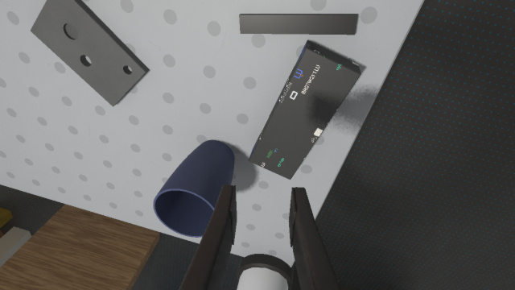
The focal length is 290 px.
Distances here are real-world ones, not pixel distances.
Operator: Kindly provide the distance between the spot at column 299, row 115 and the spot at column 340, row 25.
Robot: 9 centimetres
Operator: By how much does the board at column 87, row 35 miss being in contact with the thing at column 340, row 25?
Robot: 11 centimetres
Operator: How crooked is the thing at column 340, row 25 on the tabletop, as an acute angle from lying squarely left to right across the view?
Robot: 2 degrees
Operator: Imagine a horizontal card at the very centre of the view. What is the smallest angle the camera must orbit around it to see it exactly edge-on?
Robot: 55 degrees
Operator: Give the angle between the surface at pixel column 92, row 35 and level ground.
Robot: 0 degrees
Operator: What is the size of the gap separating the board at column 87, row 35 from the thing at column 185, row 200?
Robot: 10 centimetres
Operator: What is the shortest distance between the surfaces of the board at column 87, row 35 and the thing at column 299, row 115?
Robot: 14 centimetres
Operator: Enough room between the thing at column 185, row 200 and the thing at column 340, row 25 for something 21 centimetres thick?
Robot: nope
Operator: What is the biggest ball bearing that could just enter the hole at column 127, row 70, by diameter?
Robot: 1 centimetre
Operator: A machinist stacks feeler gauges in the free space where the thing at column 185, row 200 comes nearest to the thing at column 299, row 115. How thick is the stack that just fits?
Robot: 2 centimetres
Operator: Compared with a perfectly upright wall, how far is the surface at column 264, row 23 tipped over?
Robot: 90 degrees
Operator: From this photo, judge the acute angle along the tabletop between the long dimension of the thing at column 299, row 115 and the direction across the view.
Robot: 68 degrees
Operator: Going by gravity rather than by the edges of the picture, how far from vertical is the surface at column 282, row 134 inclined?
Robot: 90 degrees
